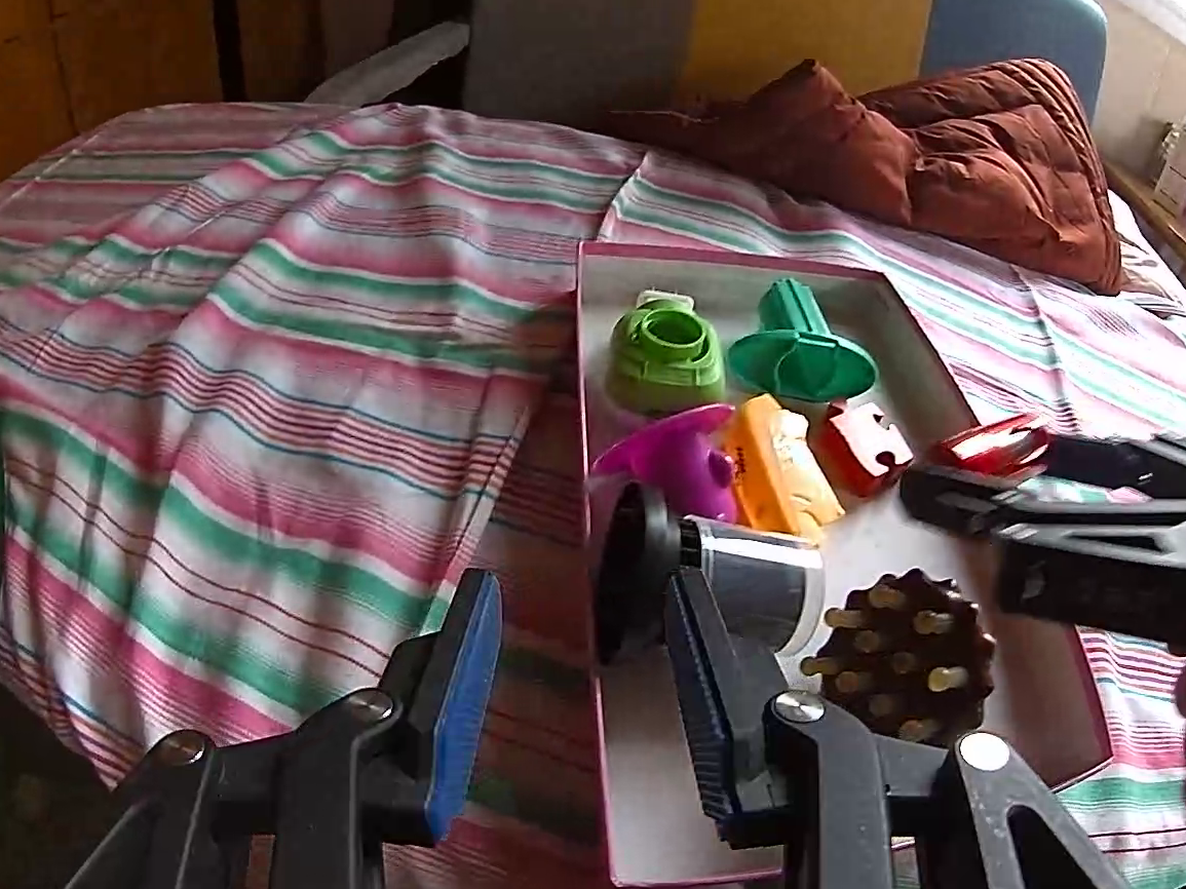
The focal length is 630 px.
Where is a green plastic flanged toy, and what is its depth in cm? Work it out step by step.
Location: (666, 351)
Edge pixels: (611, 352), (721, 352)
Apparent span = 721 − 611 = 110 px
Real span ≈ 4.6 cm
Depth = focal length × real span / apparent span = 630 × 4.6 / 110 = 26.3 cm
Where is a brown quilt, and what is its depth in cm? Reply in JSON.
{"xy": [986, 156], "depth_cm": 46.9}
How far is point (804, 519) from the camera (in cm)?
21.8
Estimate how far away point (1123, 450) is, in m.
0.165
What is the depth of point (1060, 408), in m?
0.331
